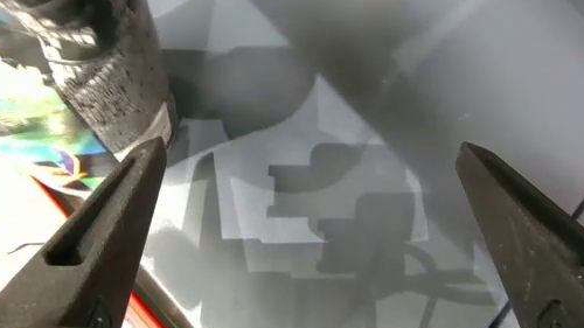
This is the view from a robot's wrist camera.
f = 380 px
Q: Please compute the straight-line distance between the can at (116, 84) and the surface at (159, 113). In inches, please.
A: Roughly 1.3 inches in a straight line.
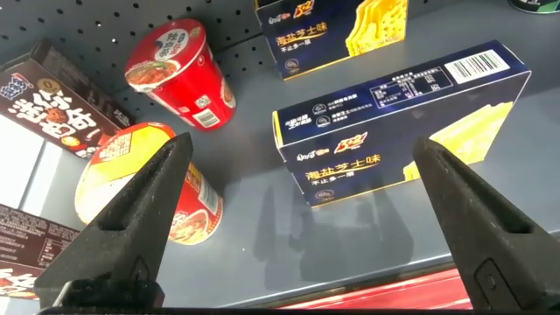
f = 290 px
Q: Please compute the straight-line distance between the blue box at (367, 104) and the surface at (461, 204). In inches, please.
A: Roughly 4.5 inches in a straight line.
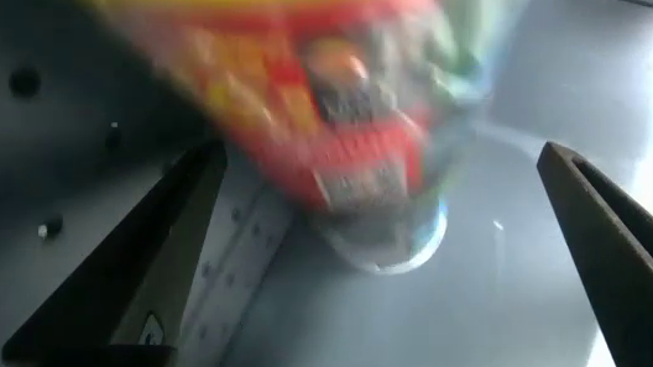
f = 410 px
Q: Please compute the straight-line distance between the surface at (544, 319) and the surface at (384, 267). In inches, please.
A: Roughly 3.3 inches in a straight line.
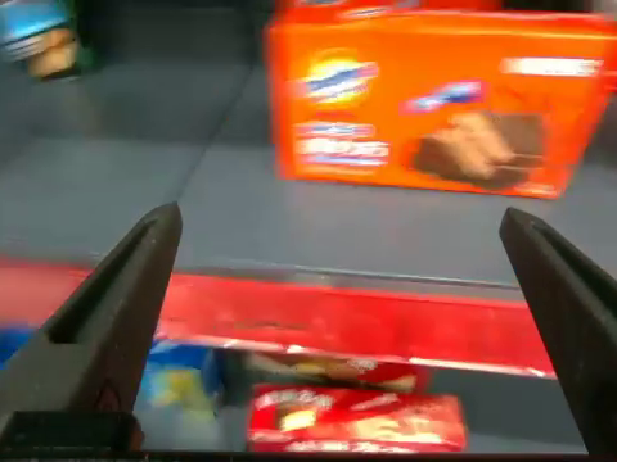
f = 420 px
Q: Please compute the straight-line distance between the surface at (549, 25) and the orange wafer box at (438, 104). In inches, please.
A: Roughly 2.7 inches in a straight line.
